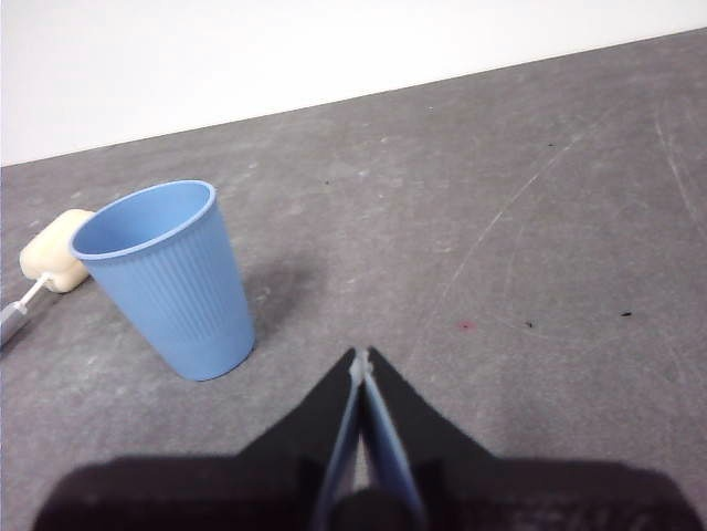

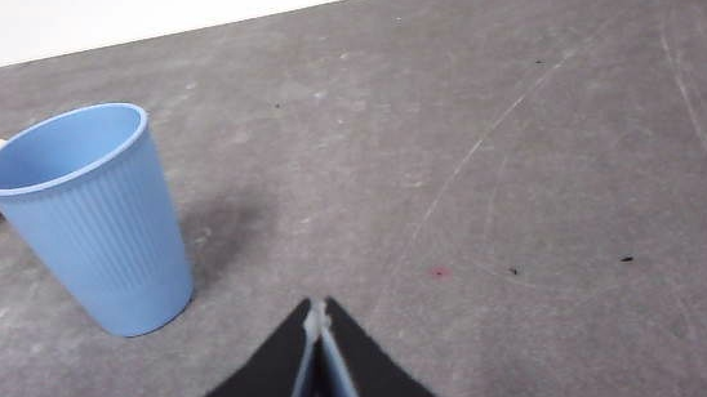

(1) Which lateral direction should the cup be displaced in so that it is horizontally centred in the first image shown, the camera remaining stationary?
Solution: right
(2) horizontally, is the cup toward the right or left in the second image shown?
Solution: left
